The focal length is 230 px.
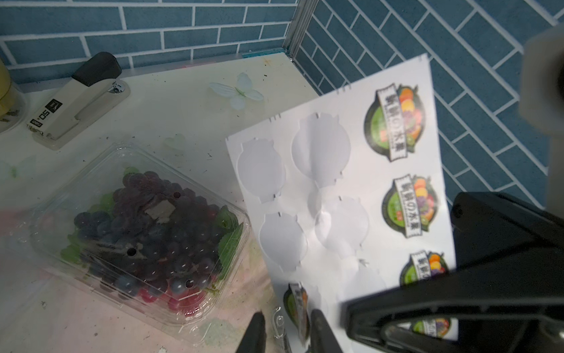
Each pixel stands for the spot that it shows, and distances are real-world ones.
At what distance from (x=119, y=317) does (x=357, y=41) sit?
65.1cm

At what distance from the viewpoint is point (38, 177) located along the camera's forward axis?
29.8 centimetres

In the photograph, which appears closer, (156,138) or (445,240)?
(445,240)

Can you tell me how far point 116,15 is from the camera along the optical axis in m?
0.372

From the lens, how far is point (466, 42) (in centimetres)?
40.3

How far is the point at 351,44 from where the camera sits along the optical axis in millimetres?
560

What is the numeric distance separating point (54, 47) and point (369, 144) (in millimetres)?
490

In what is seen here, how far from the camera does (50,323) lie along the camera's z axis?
0.241 meters

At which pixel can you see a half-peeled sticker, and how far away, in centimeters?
(298,309), 9.7 centimeters

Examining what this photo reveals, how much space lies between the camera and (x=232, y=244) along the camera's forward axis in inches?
10.51

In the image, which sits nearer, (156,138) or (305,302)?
(305,302)

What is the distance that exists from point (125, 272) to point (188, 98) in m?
0.323

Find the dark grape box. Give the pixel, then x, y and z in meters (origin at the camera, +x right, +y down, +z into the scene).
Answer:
(154,228), at (-0.135, 0.052, 0.242)

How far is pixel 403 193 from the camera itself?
0.268 ft

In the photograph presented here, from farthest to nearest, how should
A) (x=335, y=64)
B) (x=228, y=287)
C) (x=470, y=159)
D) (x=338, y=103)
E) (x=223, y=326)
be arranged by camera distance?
1. (x=335, y=64)
2. (x=470, y=159)
3. (x=228, y=287)
4. (x=223, y=326)
5. (x=338, y=103)

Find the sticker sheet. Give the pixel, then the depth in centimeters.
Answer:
(339, 164), 8.3 centimeters

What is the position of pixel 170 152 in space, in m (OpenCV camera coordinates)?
(-0.183, -0.035, 0.380)

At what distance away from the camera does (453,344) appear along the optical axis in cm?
9.3

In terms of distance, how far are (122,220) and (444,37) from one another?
1.905ft

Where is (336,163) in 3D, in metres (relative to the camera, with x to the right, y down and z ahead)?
(0.020, -0.004, 0.083)
